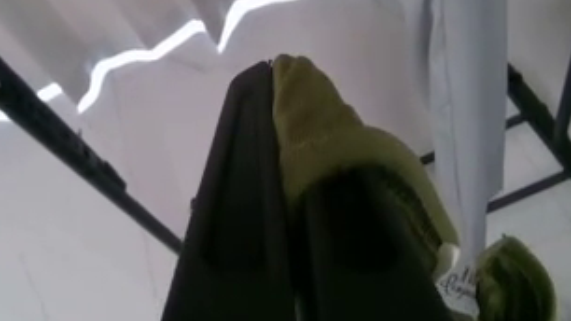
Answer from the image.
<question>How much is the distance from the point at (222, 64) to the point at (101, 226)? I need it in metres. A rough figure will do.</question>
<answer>Between the point at (222, 64) and the point at (101, 226), the distance is 0.5m.</answer>
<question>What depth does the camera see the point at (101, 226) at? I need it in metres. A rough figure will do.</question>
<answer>Looking through the camera, the point at (101, 226) is about 1.4m away.</answer>
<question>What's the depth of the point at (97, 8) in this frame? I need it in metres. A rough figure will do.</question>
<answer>The estimated depth of the point at (97, 8) from the camera is 1.4m.</answer>
